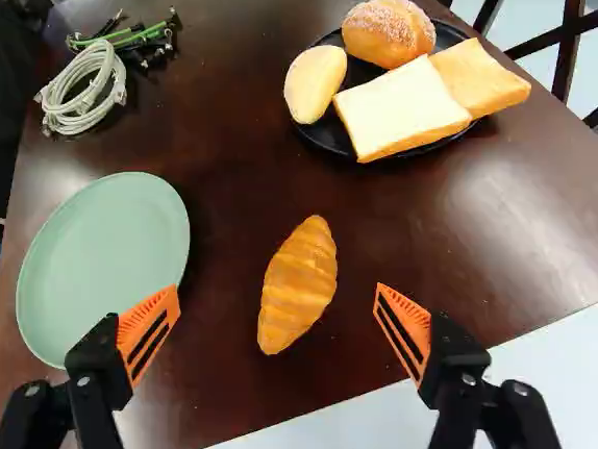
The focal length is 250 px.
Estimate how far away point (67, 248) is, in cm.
34.8
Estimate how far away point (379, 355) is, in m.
0.226
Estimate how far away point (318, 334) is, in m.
0.243
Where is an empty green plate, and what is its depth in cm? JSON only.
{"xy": [105, 259], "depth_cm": 32.7}
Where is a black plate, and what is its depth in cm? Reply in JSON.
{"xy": [329, 133], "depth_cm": 32.0}
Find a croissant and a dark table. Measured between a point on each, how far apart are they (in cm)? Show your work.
Croissant: pixel (298, 285), depth ≈ 22.0 cm
Dark table: pixel (234, 418), depth ≈ 23.3 cm
Gap across the image ≈ 14.0 cm
Depth gap = 23.3 − 22.0 = 1.3 cm
Distance = √(gap across the image² + depth gap²) = √(14.0² + 1.3²) = 14.1 cm
